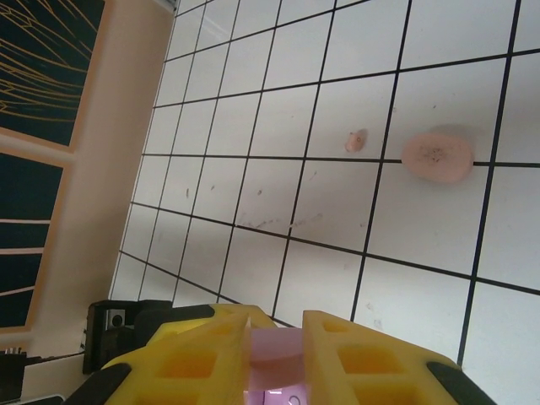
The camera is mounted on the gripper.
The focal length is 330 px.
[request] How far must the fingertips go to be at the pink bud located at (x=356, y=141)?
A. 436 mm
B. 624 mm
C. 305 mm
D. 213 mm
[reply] C. 305 mm
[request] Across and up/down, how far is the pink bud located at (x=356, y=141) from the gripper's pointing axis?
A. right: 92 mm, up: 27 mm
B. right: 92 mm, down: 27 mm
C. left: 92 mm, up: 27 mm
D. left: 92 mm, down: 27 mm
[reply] B. right: 92 mm, down: 27 mm
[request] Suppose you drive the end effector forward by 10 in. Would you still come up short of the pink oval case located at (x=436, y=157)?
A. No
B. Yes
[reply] A. No
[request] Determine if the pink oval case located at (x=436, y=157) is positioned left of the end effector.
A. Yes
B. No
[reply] B. No
